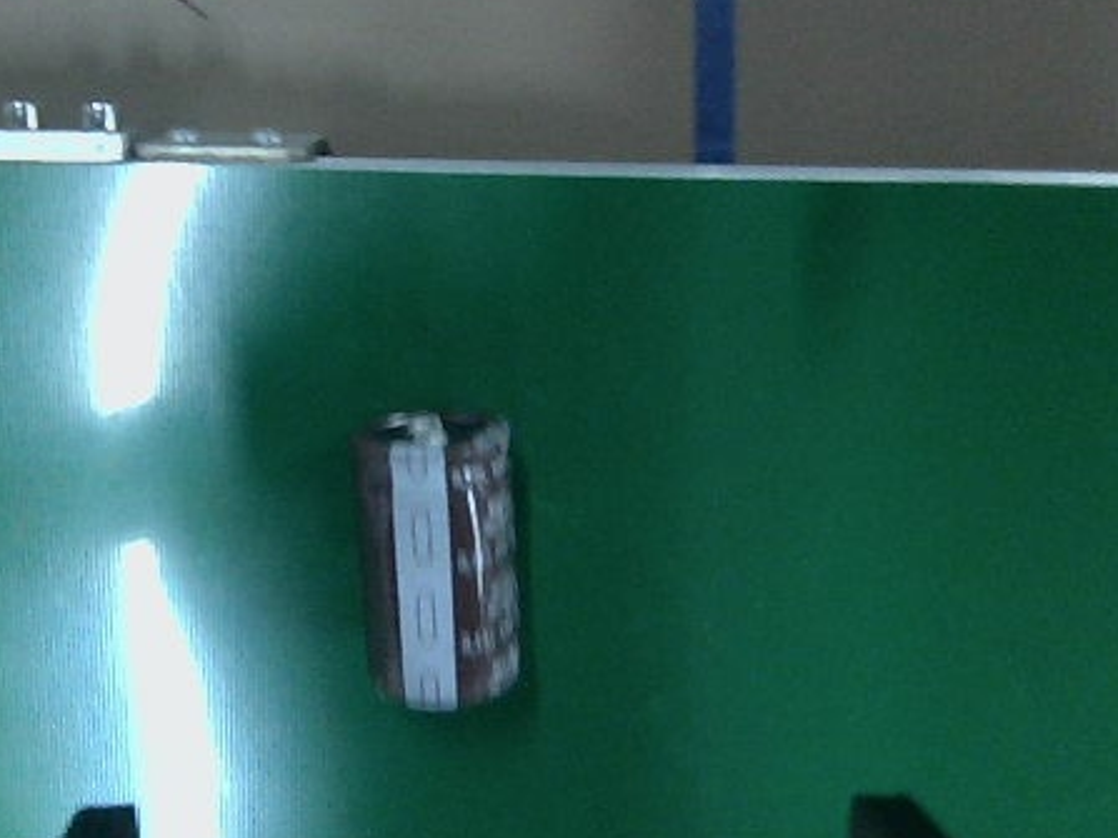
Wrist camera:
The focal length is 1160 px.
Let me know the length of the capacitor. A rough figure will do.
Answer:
6 cm
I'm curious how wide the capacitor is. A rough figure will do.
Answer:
3 cm
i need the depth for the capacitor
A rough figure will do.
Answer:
22 cm
